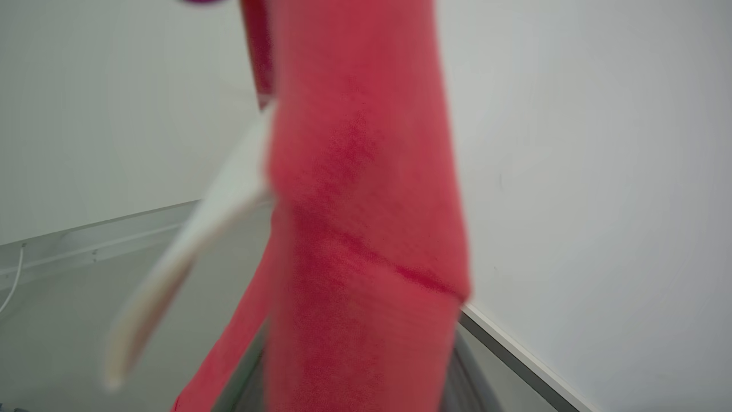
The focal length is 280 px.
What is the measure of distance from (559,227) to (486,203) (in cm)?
10.8

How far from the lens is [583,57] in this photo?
0.325 meters

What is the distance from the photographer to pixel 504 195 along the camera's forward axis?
43.6 cm

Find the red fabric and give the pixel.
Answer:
[366, 228]

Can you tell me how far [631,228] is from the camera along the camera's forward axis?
0.333 meters

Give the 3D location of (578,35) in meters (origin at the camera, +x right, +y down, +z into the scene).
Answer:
(0.261, -0.234, 0.318)

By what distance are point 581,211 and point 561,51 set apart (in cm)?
20.9

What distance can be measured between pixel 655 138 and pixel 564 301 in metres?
0.241

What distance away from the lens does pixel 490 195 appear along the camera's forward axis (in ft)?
1.472

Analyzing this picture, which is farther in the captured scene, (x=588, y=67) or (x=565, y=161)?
(x=565, y=161)

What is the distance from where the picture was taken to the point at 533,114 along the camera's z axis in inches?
15.05

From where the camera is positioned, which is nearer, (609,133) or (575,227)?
(609,133)

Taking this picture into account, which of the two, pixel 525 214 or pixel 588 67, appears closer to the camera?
pixel 588 67

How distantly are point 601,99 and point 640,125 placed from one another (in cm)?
5.3

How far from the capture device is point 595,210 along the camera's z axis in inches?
14.06

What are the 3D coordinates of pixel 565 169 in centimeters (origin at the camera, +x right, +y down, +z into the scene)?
(27.7, -8.2, 37.2)

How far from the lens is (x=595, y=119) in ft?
1.099

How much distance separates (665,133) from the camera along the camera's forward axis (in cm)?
29.0
